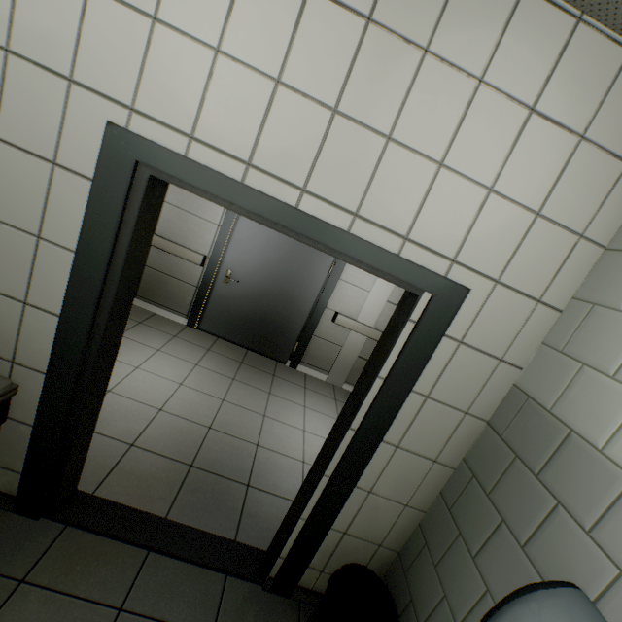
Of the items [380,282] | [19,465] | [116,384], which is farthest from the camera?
[380,282]

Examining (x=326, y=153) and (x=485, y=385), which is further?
(x=485, y=385)

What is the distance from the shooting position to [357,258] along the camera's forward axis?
1416 millimetres

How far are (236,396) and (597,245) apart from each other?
344cm

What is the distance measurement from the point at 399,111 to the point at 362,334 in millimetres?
3809

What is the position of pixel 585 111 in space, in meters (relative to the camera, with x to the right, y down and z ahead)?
(1.13, -0.82, 1.28)

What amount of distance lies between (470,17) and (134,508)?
314 cm

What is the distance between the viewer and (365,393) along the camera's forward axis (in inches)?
63.9

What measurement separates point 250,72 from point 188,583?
2666mm

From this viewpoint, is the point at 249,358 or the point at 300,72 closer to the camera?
the point at 300,72

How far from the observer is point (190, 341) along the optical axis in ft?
14.5

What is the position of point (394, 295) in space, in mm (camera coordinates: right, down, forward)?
(1272, -231, 4762)

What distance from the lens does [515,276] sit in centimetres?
146

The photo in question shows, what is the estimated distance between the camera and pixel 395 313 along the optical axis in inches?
66.4

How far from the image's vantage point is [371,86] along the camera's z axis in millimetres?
1255

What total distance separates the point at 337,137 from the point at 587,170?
1089mm

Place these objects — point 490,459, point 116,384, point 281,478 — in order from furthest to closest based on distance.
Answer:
point 116,384 → point 281,478 → point 490,459

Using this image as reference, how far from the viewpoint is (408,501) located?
1811 millimetres

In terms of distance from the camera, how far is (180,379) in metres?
3.55

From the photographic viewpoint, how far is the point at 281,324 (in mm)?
4848

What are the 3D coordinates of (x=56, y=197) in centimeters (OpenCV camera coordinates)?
(-111, -50, 136)

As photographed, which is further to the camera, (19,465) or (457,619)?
(19,465)

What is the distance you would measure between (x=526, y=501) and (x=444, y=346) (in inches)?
27.9
